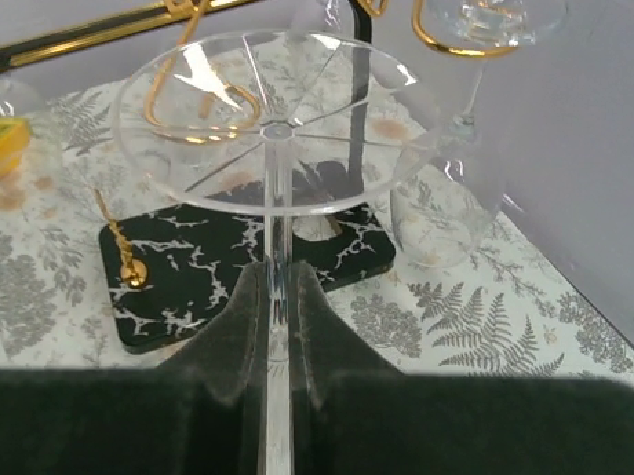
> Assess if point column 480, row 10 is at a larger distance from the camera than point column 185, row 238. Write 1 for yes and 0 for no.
0
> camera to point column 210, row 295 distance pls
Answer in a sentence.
Point column 210, row 295 lies at roughly 0.480 m from the camera.
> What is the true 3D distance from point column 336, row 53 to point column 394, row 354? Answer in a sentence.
The distance separating point column 336, row 53 and point column 394, row 354 is roughly 0.390 m.
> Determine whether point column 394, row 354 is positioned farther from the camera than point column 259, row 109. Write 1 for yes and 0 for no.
1
